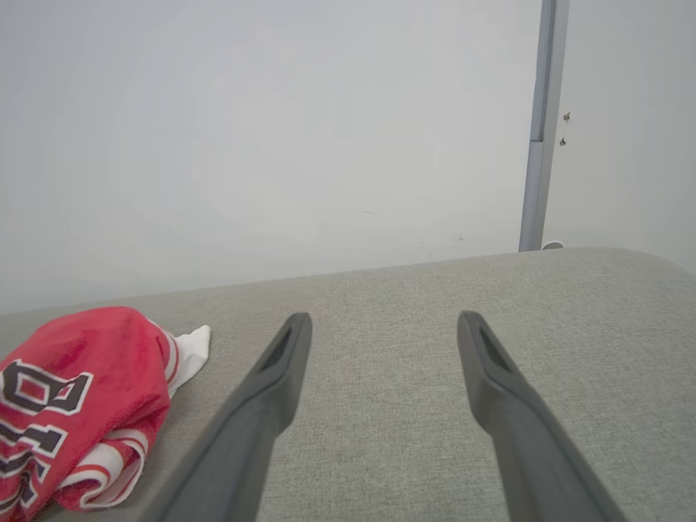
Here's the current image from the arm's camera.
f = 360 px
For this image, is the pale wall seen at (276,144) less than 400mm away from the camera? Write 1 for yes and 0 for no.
0

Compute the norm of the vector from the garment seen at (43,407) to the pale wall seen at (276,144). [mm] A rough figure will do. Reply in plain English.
Roughly 438mm.

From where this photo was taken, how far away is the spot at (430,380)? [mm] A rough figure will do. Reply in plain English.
Roughly 254mm from the viewpoint.

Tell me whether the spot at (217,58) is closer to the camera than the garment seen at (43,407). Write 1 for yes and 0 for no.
0

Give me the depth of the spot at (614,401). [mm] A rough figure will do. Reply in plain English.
Around 215mm.

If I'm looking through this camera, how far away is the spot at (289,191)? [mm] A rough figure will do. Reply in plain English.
The depth is 584mm.

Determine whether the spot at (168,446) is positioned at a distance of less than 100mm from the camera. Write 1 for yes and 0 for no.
0

